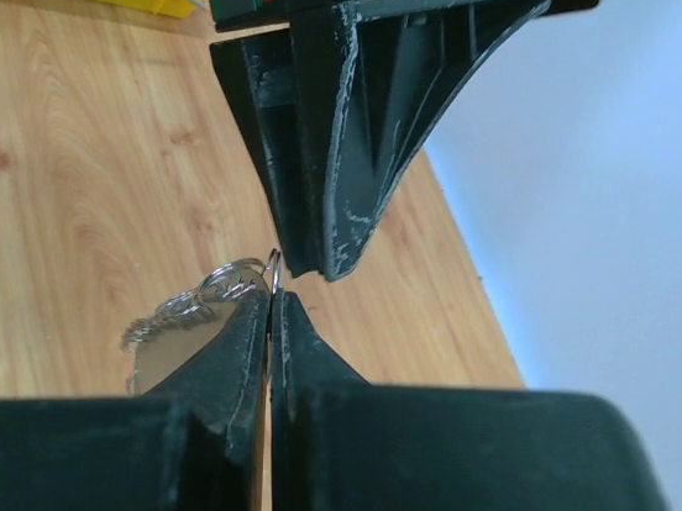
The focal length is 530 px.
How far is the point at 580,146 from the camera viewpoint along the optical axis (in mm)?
702

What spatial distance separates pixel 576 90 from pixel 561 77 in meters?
0.026

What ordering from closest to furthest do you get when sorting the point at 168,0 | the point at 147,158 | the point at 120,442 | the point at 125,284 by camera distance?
the point at 120,442, the point at 125,284, the point at 147,158, the point at 168,0

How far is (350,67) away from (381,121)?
2.6 centimetres

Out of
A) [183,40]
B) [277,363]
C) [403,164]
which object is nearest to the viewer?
[277,363]

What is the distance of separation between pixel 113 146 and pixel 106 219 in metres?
0.070

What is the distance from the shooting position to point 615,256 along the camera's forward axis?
2.275 feet

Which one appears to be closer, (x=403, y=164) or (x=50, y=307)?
(x=403, y=164)

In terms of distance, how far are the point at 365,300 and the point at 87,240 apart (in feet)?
0.999

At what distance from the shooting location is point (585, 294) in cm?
72.0

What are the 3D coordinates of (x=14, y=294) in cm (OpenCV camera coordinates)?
(-22.1, 2.7, 33.2)

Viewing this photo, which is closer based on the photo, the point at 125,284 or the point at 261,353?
the point at 261,353

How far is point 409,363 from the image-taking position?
0.603 metres

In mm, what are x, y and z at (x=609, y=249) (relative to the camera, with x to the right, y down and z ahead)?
(325, -8, 696)

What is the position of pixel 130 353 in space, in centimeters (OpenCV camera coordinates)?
(-15.3, 7.2, 37.0)

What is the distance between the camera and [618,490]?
0.033m

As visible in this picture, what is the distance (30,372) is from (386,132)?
0.294 m

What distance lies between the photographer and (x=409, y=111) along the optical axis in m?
0.164

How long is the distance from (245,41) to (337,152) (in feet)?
0.157

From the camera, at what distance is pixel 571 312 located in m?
0.732

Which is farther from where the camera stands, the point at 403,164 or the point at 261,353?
the point at 403,164

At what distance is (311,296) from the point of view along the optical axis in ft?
1.747

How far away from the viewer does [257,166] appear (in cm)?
17.2
